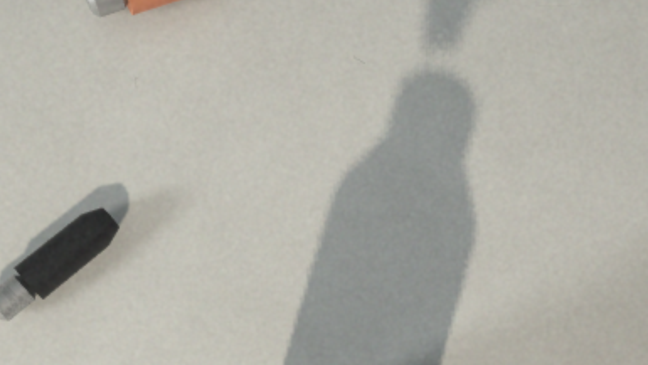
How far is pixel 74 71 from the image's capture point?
0.32m

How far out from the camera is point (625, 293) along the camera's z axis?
32.2 cm

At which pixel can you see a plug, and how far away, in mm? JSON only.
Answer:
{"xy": [54, 263], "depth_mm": 281}

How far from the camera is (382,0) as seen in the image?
1.134 feet

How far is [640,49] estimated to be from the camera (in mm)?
357

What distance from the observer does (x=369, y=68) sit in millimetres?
335

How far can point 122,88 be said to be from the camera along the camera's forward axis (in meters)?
0.32

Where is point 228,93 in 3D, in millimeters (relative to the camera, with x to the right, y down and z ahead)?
(-37, -35, 324)

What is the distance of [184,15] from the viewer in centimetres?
33.1

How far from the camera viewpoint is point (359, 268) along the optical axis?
0.31 metres

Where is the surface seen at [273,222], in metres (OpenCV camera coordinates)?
(-0.019, 0.015, 0.311)
